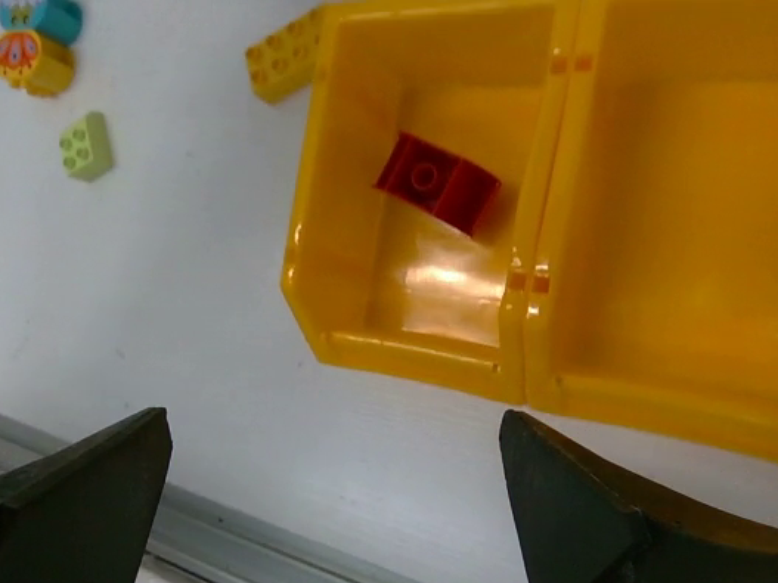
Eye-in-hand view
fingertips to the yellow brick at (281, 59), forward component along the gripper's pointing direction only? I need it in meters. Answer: 0.285
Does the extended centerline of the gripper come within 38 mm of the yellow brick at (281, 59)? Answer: no
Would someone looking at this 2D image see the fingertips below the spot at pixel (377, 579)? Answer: no
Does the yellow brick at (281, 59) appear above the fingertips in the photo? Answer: yes
